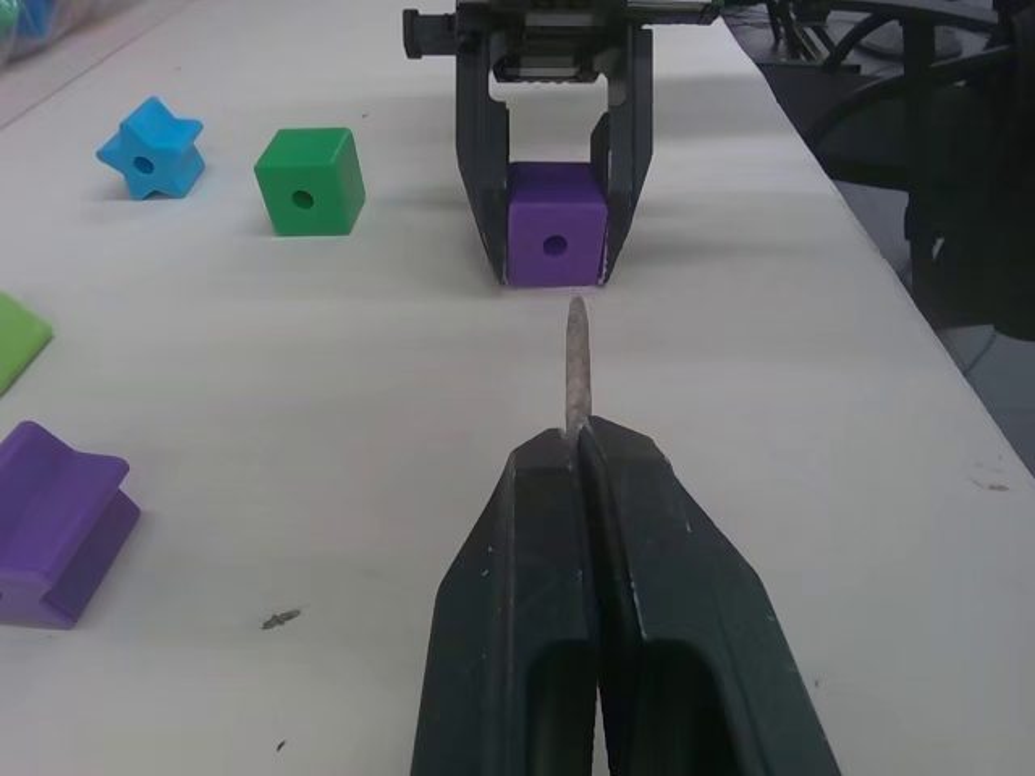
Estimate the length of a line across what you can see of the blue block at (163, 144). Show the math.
Real span ≈ 3.6 cm
Edge pixels: (129, 189), (183, 120)
Apparent span = √((183 − 129)² + (189 − 120)²) = 88 px
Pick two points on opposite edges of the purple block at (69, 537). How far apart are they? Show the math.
Real span ≈ 3.6 cm
Edge pixels: (69, 448), (69, 626)
Apparent span = 626 − 448 = 178 px
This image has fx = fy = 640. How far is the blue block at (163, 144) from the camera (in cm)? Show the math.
Distance from the camera = focal length × real span / apparent span = 640 × 3.6 / 88 = 26.2 cm
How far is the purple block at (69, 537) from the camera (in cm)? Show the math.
Distance from the camera = focal length × real span / apparent span = 640 × 3.6 / 178 = 12.9 cm
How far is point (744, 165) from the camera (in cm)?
26.3
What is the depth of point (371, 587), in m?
0.13
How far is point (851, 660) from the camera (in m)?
0.12
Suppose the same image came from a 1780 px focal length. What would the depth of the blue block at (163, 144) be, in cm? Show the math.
Distance from the camera = focal length × real span / apparent span = 1780 × 3.6 / 88 = 72.8 cm
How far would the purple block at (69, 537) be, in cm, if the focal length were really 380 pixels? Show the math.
Distance from the camera = focal length × real span / apparent span = 380 × 3.6 / 178 = 7.7 cm
